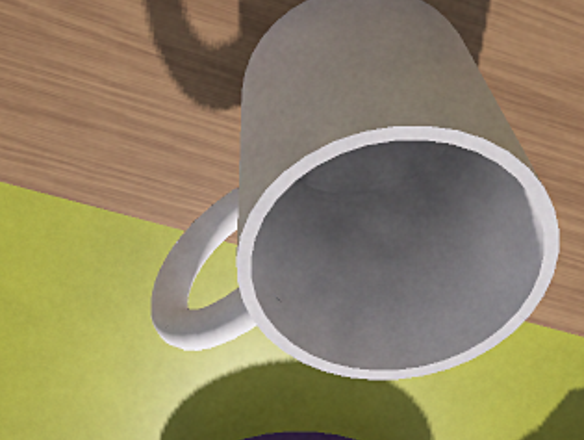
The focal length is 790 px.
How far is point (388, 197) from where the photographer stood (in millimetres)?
240

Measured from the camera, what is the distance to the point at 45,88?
22.4 cm

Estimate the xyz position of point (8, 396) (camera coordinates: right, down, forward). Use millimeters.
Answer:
(-106, 66, 298)

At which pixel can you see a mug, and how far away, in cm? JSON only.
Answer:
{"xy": [369, 216], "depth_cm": 23.4}

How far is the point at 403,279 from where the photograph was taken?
0.687ft

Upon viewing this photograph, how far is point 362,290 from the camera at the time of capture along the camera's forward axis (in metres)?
0.207

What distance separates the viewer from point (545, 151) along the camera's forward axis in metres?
0.242

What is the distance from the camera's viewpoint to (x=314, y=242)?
218 millimetres

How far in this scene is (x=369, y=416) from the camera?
1.023 feet

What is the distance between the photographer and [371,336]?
0.635 feet
